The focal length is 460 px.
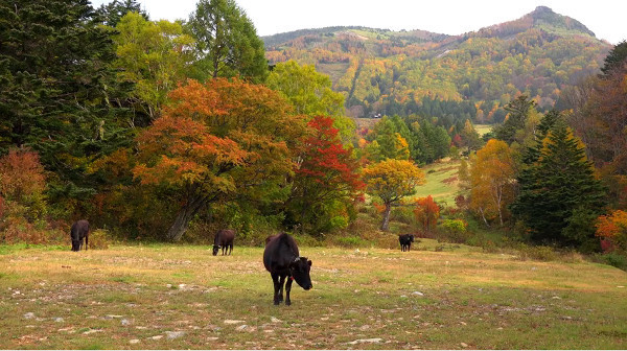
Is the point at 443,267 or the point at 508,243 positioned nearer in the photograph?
the point at 443,267

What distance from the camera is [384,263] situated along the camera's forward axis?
2227 cm

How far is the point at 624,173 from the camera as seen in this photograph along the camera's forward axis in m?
52.6

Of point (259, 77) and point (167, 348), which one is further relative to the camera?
point (259, 77)

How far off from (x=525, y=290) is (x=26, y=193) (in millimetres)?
26406

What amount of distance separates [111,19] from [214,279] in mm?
40827

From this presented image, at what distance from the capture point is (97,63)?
31.8 meters

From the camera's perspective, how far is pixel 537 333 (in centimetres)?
862

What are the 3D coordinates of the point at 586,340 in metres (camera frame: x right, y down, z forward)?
(4.95, 2.98, 8.25)

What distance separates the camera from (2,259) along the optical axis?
55.2 feet

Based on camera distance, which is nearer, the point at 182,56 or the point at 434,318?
the point at 434,318

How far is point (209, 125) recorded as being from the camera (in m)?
32.6

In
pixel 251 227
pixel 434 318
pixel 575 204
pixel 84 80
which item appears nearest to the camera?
pixel 434 318

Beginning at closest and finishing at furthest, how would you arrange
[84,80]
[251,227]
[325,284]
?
[325,284], [84,80], [251,227]

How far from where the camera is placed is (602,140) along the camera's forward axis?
56.7m

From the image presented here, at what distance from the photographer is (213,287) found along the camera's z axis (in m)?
13.1

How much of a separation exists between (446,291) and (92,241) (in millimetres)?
18888

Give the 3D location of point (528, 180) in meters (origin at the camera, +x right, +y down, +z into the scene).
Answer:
(26.00, 0.57, 55.12)

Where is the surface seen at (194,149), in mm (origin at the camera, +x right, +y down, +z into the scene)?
(-7407, -1599, 28438)

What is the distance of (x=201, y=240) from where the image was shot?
1303 inches

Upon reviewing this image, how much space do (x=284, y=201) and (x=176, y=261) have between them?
70.9 feet

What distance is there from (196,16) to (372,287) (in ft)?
122

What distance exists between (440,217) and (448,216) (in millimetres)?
1414
